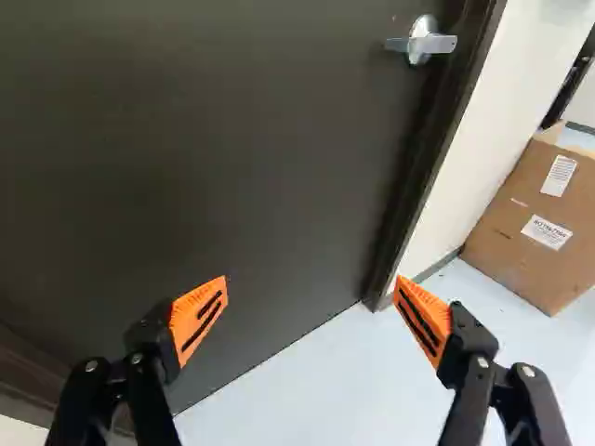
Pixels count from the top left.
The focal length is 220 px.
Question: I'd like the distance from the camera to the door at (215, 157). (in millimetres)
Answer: Roughly 360 millimetres

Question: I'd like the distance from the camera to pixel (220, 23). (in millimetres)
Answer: Roughly 275 millimetres

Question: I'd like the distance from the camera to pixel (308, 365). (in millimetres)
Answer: Roughly 809 millimetres

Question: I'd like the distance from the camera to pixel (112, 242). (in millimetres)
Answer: Roughly 346 millimetres

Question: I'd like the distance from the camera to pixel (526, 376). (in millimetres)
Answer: Roughly 95 millimetres

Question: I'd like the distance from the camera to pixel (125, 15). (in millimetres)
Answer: Roughly 232 millimetres

